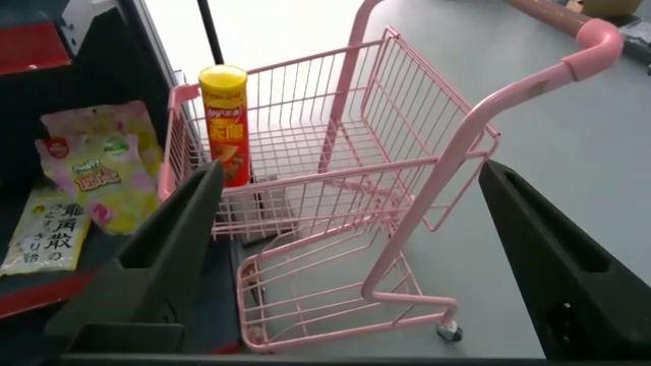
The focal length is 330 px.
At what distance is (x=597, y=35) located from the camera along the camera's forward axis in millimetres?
401

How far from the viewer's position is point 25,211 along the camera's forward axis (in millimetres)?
669

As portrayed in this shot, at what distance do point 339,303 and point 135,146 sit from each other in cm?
73.8

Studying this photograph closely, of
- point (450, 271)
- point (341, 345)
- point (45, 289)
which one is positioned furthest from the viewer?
point (450, 271)

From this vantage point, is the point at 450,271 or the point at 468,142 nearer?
the point at 468,142

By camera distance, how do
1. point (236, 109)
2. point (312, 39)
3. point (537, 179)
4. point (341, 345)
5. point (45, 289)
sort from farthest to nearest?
point (312, 39) → point (537, 179) → point (341, 345) → point (45, 289) → point (236, 109)

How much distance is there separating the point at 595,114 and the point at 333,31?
183.9 centimetres

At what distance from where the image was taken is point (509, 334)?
1.069 meters

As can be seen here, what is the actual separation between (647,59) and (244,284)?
288.7 cm

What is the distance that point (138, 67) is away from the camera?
61.7 cm

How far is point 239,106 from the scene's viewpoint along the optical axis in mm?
500

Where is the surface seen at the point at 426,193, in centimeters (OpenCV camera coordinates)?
(14.8, 1.4, 47.3)

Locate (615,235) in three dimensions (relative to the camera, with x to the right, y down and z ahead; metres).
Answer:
(1.222, 0.214, 1.375)

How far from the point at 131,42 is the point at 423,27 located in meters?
2.640

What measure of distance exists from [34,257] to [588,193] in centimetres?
197.3

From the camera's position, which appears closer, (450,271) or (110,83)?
(110,83)

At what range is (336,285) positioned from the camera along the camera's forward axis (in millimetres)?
1105

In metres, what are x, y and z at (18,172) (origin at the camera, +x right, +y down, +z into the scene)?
(-0.679, -0.026, 0.739)

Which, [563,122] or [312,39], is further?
[312,39]

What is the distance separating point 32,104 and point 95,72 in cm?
17.6

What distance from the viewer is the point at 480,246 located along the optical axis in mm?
1278

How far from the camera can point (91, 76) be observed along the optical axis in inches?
23.92

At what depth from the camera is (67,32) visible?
1.143 feet
